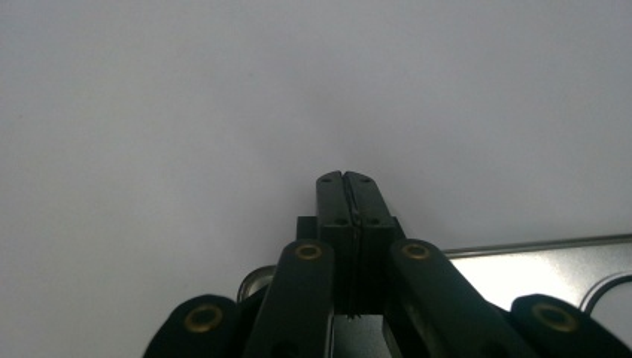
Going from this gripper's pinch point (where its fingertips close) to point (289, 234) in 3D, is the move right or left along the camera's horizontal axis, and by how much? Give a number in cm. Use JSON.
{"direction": "left", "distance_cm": 1.7}

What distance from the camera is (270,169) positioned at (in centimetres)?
11.9

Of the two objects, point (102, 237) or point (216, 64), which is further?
point (216, 64)

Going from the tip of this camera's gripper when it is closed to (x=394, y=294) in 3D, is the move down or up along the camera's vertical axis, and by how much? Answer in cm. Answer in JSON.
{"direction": "down", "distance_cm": 1.8}

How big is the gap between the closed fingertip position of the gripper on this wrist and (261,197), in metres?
0.028

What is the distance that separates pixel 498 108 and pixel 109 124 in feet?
0.505

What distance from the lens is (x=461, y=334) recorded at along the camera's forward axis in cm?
4.6

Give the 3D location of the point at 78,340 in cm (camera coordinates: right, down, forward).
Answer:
(-7.1, 4.9, 9.7)

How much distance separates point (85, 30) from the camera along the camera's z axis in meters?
0.136

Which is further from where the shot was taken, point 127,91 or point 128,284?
point 127,91

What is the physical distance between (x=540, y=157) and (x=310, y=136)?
0.090m

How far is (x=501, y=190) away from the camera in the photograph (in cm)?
12.0

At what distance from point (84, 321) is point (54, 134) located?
68 millimetres

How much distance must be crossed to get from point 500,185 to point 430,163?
0.089 ft

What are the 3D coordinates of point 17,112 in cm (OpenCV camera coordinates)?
(-11.2, -2.5, 12.1)

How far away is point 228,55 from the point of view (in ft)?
0.443

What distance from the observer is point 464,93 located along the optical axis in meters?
0.135

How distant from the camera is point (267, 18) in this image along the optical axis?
5.63 inches

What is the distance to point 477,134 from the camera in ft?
0.420

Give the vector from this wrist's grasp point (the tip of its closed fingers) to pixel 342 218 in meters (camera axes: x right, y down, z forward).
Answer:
(-0.003, 0.002, -0.040)

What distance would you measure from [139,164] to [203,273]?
0.047 meters

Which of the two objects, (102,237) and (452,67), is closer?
(102,237)

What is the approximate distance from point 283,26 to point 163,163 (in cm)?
7.8

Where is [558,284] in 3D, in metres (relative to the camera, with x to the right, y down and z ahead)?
(0.083, 0.036, 0.109)

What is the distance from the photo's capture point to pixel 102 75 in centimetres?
12.8
